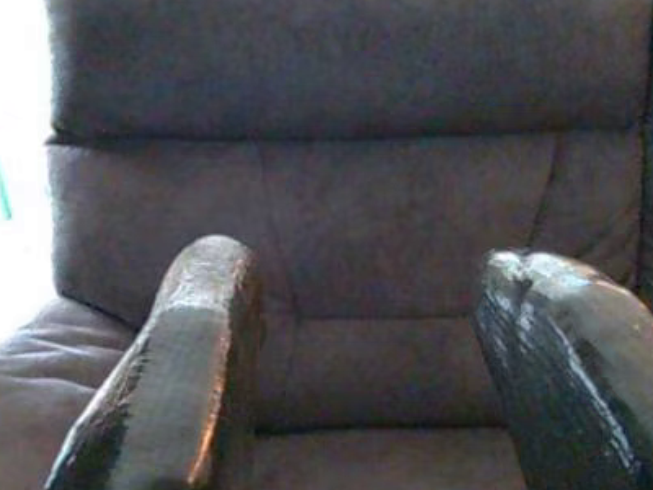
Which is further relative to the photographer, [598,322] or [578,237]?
[578,237]

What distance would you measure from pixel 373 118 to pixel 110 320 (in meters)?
0.353

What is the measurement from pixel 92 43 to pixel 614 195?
568 millimetres

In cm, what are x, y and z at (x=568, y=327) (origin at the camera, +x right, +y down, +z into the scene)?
(2.6, 0.9, 7.3)

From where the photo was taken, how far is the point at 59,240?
28.12 inches

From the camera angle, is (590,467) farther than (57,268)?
No

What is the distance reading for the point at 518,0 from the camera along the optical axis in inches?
25.82

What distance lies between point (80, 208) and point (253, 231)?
0.193 m

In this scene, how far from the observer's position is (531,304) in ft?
0.267

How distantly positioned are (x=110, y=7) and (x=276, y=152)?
227 millimetres

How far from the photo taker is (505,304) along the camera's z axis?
0.291 ft

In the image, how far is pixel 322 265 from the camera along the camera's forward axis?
2.246ft

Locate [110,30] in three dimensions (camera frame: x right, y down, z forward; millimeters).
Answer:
(-224, -223, 668)

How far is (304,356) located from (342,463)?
0.113 meters

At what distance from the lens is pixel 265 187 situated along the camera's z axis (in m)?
0.689

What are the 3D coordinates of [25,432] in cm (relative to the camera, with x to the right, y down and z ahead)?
(-24.6, 15.2, 52.1)

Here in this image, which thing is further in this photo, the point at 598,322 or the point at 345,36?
the point at 345,36

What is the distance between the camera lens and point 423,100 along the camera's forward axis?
676 mm

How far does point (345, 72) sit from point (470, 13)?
134 millimetres

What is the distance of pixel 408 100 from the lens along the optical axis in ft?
2.216

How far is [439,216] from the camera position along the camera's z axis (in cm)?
68.7
